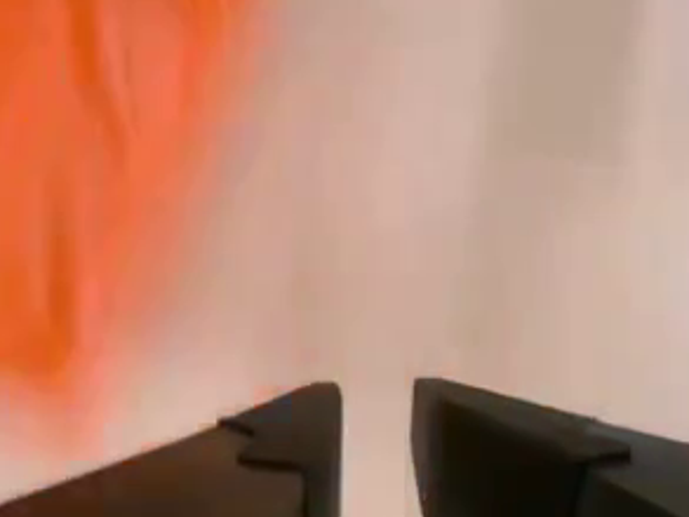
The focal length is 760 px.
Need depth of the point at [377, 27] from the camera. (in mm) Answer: 237 mm, roughly.
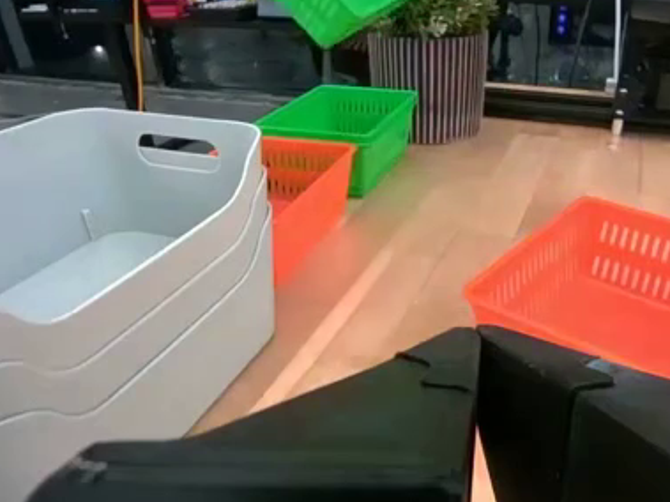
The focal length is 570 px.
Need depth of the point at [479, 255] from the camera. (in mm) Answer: 435 mm, roughly.
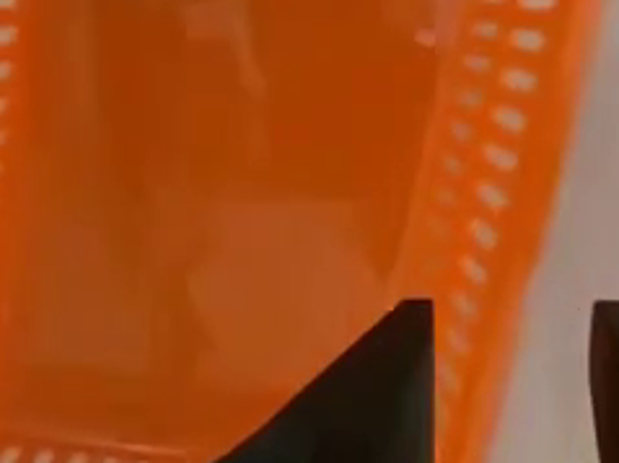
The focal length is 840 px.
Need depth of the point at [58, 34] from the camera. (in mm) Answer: 179 mm, roughly.
